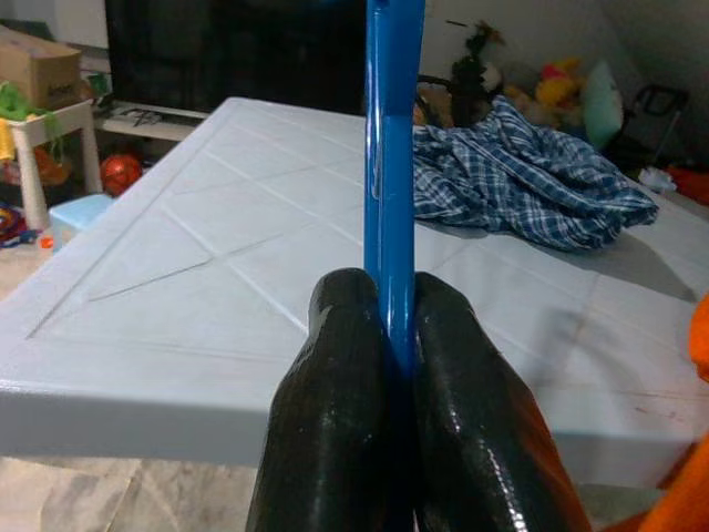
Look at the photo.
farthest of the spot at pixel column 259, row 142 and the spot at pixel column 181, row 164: The spot at pixel column 259, row 142
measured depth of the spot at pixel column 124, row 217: 13.8in
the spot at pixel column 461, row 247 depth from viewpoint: 16.2in
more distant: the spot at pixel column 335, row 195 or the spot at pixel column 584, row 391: The spot at pixel column 335, row 195
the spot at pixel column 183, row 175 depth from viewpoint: 17.9in
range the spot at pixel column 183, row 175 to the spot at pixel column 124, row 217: 4.6in
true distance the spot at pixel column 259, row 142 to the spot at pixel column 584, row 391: 19.8in
